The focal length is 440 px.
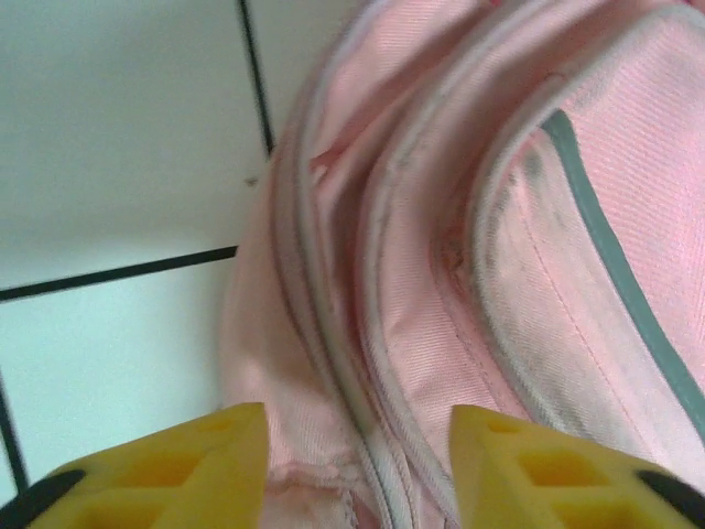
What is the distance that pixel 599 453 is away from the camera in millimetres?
70

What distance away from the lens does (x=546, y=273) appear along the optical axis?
0.129m

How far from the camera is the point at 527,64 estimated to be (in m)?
0.136

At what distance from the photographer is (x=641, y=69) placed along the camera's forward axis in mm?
136

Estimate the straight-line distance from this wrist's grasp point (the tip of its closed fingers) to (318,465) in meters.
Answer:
0.058

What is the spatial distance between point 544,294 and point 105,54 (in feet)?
0.519

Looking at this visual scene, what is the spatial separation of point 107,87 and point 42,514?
0.131 m

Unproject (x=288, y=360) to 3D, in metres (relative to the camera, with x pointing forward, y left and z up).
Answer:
(0.138, 0.020, -0.030)

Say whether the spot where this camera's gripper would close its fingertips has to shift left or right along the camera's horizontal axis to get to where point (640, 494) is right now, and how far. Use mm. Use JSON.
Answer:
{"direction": "right", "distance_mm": 38}

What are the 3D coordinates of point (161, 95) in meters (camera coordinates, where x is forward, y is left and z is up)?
(0.147, 0.064, 0.058)

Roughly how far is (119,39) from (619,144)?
16.5cm

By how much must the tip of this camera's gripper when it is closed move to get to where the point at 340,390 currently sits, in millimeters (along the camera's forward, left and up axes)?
(35, 4, -2)

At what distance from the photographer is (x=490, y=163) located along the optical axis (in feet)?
0.393

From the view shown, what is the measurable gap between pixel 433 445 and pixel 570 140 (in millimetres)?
100

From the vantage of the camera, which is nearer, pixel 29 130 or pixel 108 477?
pixel 108 477

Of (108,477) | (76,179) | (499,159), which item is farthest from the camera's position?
(76,179)

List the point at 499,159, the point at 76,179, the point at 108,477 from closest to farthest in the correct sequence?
the point at 108,477
the point at 499,159
the point at 76,179

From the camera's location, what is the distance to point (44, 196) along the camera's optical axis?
0.137 metres

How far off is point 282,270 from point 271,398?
0.042m

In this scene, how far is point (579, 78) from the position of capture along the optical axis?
0.127 meters

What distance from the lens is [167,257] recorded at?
150mm

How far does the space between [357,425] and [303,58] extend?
131 millimetres

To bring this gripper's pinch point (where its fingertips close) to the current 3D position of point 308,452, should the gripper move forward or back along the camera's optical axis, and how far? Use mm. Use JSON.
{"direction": "forward", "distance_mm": 47}

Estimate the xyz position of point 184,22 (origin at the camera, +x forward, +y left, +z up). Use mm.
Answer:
(148, 57, 84)

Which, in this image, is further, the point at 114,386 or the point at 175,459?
the point at 114,386

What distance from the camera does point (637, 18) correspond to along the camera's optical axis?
5.39 inches
